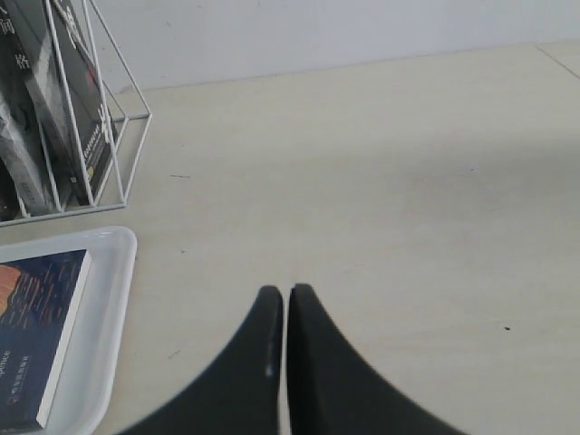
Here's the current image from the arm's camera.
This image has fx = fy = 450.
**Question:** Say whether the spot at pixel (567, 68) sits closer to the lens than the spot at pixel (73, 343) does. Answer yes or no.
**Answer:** No.

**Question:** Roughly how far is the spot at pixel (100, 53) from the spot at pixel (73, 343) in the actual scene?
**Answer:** Roughly 446 mm in a straight line.

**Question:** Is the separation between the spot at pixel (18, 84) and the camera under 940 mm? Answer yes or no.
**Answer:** Yes.

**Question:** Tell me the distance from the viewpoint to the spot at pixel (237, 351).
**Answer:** Its depth is about 83 mm.

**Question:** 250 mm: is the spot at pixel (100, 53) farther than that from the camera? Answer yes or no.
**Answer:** Yes.

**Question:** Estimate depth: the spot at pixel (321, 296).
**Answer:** Maybe 326 mm.

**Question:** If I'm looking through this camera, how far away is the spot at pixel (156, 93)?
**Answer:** Approximately 644 mm.

